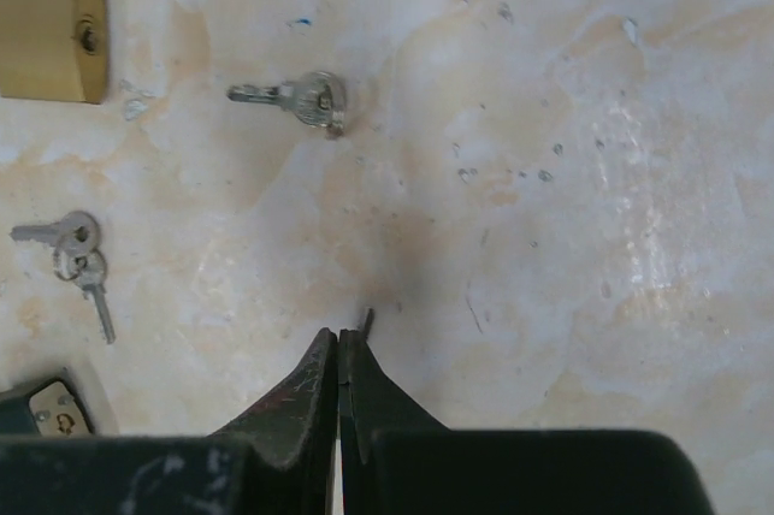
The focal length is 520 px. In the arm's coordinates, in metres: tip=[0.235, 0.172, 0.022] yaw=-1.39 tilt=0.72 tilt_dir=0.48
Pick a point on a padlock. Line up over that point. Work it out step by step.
Padlock: at (45, 9)
Spot straight below the gripper: (351, 328)
Offset right in the picture ≈ -0.084 m
Offset up in the picture ≈ 0.093 m
Picture right, in the arm's axes = (cos(yaw), sin(yaw)) = (cos(-1.39), sin(-1.39)) = (0.180, -0.984)
Picture up, in the arm's axes = (-sin(yaw), cos(yaw)) = (0.984, 0.180)
Move = offset right * picture right + offset up * picture up = -0.084 * (0.180, -0.984) + 0.093 * (0.984, 0.180) = (0.076, 0.099) m
New position = tip + move = (0.235, 0.172) + (0.076, 0.099) = (0.311, 0.271) m
Length of the move = sqrt(0.076^2 + 0.099^2) = 0.125 m
Lined up already (within 0.02 m)? 0.125 >= 0.02, so no
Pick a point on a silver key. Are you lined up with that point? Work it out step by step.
Silver key: at (311, 96)
Spot straight below the gripper: (351, 328)
Offset right in the picture ≈ -0.010 m
Offset up in the picture ≈ 0.068 m
Picture right, in the arm's axes = (cos(yaw), sin(yaw)) = (cos(-1.39), sin(-1.39)) = (0.180, -0.984)
Picture up, in the arm's axes = (-sin(yaw), cos(yaw)) = (0.984, 0.180)
Move = offset right * picture right + offset up * picture up = -0.010 * (0.180, -0.984) + 0.068 * (0.984, 0.180) = (0.065, 0.022) m
New position = tip + move = (0.235, 0.172) + (0.065, 0.022) = (0.300, 0.194) m
Length of the move = sqrt(0.065^2 + 0.022^2) = 0.069 m
Lined up (within 0.02 m)? 0.069 >= 0.02, so no
